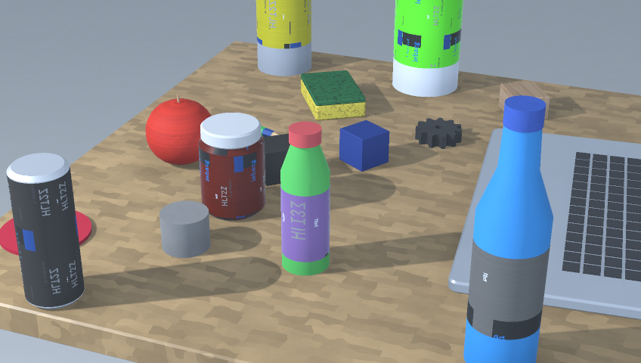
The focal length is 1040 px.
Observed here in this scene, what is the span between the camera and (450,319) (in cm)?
92.2

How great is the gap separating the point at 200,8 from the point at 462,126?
11.784 ft

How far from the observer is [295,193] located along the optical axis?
947 mm

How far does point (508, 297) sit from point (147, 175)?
19.91 inches

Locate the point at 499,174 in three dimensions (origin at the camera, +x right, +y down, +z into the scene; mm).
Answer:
(135, -5, 787)

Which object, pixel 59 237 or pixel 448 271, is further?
pixel 448 271

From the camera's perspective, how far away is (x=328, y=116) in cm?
130.4

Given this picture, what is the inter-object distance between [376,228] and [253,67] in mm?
478

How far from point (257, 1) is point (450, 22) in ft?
0.879

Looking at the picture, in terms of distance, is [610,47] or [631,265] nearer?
[631,265]

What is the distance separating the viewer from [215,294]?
3.137ft

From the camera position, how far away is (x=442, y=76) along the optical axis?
1.366 m

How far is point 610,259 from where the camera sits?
3.240 ft

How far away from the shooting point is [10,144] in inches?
135.68

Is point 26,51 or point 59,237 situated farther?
point 26,51

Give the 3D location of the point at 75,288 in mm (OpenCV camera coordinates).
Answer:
(-220, 96, 934)

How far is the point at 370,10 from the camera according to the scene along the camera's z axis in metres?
4.723
